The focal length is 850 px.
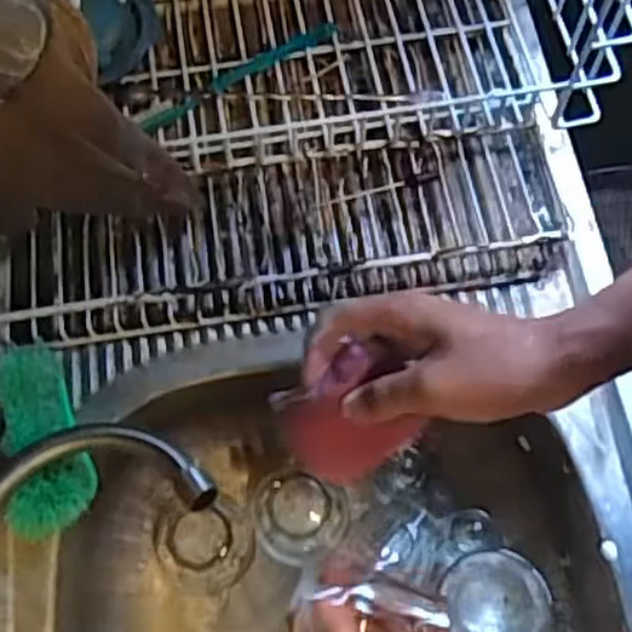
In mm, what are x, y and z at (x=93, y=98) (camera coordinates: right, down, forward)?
(-136, -133, 506)

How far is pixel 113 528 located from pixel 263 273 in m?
0.24

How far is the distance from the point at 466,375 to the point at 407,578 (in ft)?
0.94

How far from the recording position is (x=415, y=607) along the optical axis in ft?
1.67

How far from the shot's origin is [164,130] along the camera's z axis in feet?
2.21

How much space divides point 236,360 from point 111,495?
167 mm

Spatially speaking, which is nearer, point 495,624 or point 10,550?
point 10,550

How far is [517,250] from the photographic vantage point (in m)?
0.64

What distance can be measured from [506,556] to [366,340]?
9.51 inches

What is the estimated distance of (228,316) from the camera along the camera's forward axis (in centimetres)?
63.1

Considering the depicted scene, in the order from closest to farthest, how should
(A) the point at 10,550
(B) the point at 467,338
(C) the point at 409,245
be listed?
(B) the point at 467,338 → (A) the point at 10,550 → (C) the point at 409,245

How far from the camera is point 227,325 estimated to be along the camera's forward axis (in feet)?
2.07

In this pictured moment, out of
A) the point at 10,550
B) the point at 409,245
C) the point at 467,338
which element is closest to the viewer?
the point at 467,338

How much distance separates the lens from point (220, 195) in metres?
0.67

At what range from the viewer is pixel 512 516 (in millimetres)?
700

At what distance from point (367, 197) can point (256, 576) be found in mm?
327

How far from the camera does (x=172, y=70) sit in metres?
0.69

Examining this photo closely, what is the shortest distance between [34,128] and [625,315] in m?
0.35

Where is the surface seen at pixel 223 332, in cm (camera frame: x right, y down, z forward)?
(-6.9, 1.2, 63.1)

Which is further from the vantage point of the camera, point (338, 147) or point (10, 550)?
point (338, 147)

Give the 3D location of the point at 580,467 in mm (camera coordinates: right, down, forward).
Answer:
(183, 104, 609)

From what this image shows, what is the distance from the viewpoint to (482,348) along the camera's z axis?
439 mm

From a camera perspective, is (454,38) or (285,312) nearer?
(285,312)
